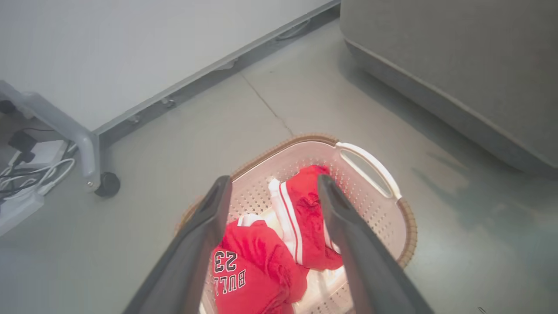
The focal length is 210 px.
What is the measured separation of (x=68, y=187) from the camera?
62.2 cm

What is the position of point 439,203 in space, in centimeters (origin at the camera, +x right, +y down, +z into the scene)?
(30.6, 7.3, 39.7)

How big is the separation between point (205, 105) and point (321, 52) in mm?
418

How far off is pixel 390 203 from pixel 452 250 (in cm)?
20.1

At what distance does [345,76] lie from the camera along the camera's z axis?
0.621 metres

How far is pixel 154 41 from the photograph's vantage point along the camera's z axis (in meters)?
0.526

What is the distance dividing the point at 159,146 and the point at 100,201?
0.217 metres

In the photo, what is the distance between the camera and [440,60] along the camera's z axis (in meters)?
0.342

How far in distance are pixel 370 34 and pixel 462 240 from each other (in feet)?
1.428

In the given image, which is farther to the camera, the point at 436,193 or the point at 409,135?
the point at 409,135

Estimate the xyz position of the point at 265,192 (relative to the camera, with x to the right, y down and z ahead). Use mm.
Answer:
(-26, 52, 410)

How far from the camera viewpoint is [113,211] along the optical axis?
1.789ft

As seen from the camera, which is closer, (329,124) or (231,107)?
(329,124)

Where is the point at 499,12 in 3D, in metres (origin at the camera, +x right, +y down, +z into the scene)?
(0.276, -0.191, 0.243)

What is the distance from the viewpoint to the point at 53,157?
0.671m

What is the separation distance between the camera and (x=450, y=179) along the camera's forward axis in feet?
1.369

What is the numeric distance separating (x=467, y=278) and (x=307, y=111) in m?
0.476

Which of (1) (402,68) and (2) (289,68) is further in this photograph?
(2) (289,68)

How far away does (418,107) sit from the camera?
51.4cm

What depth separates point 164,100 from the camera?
2.266 ft

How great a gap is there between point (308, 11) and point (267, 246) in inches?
28.98

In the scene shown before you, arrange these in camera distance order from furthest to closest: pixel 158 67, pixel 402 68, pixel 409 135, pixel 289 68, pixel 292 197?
pixel 289 68
pixel 158 67
pixel 409 135
pixel 402 68
pixel 292 197

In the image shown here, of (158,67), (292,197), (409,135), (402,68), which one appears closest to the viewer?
(292,197)
